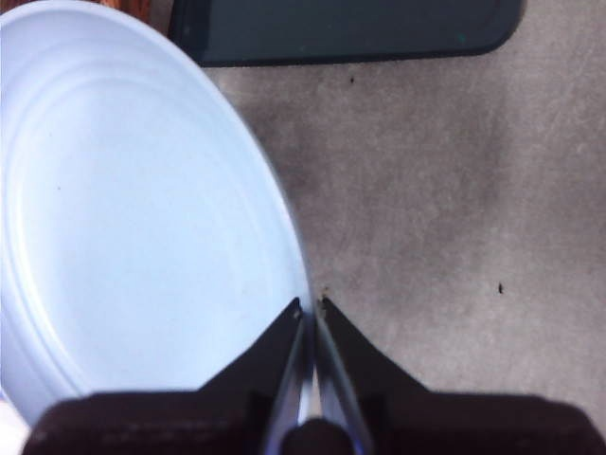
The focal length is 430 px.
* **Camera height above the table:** 27 centimetres
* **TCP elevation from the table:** 16 centimetres
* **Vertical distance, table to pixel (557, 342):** 0 centimetres
